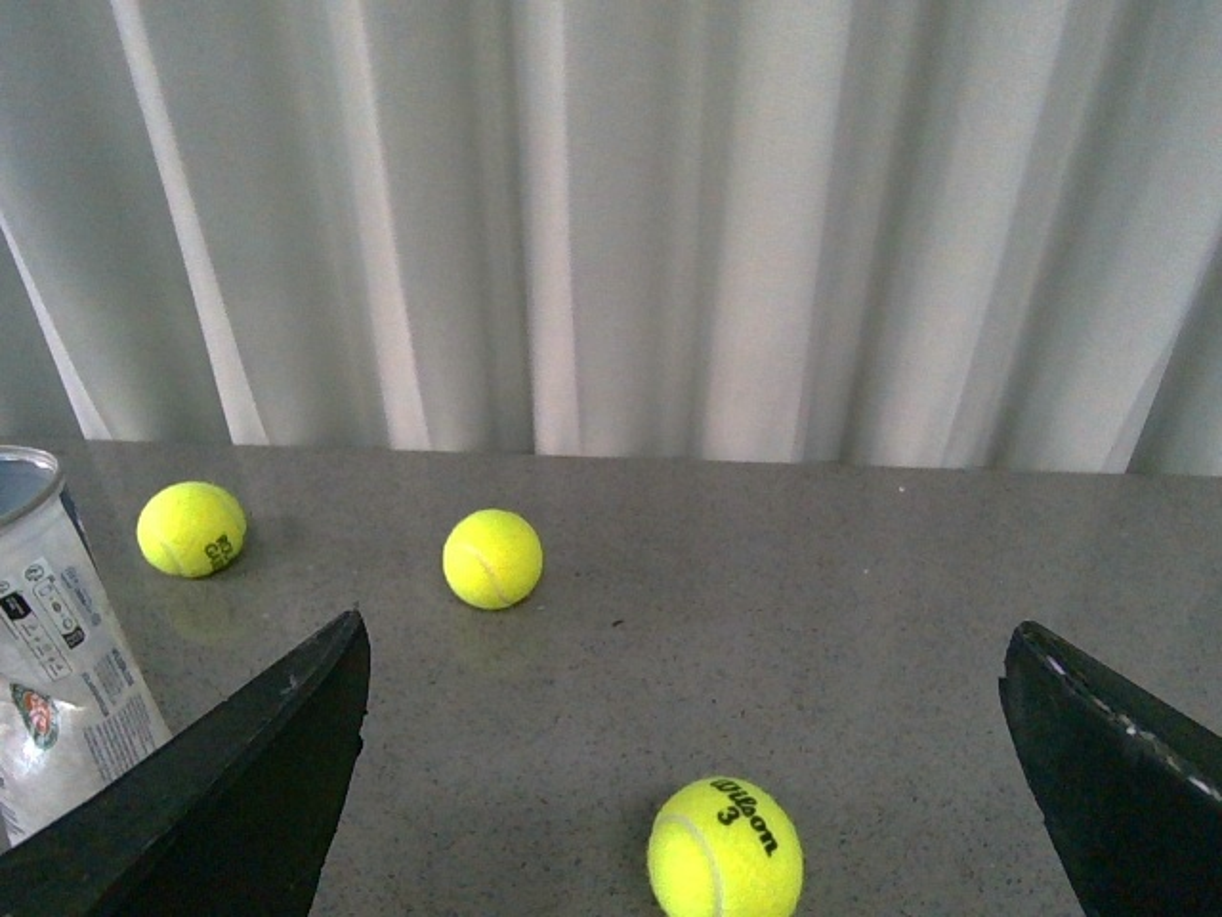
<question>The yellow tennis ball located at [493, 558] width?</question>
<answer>6.6 cm</answer>
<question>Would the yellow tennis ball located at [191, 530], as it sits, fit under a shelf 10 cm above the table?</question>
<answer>yes</answer>
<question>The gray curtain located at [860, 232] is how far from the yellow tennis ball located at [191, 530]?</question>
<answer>57.6 cm</answer>
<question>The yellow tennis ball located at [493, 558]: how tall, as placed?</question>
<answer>6.2 cm</answer>
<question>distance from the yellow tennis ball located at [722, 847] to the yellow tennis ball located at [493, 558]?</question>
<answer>24.9 cm</answer>
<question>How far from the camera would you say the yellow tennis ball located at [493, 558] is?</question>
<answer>50.8 cm</answer>
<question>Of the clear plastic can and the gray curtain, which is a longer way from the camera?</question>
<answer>the gray curtain</answer>
